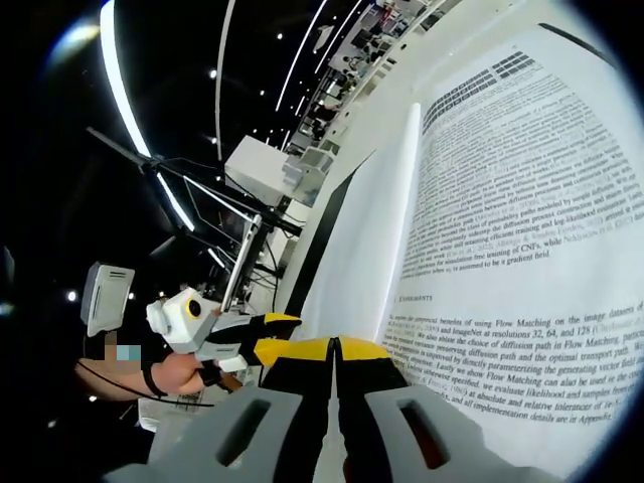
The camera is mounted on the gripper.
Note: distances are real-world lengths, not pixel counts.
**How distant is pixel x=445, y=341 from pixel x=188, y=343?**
256 millimeters

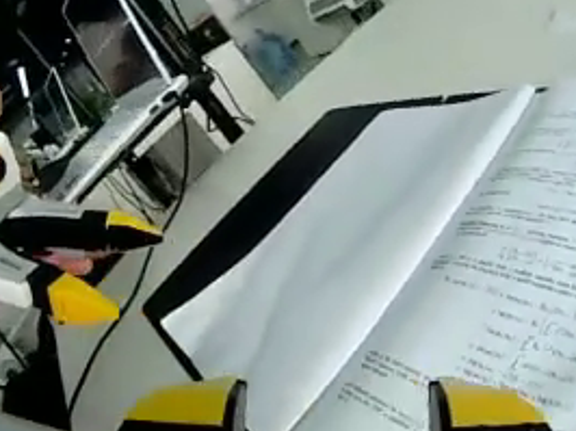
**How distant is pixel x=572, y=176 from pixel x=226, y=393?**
213 millimeters

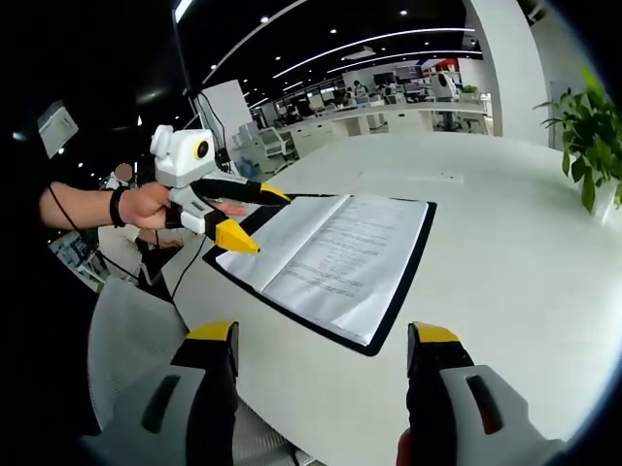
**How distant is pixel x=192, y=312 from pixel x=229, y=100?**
4998 millimeters

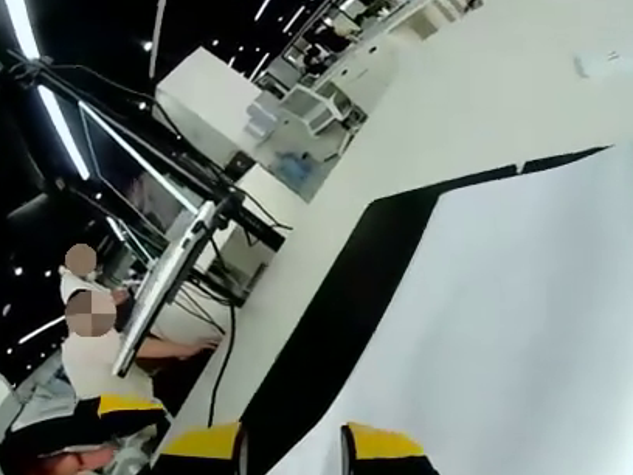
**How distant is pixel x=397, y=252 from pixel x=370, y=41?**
2583 millimeters

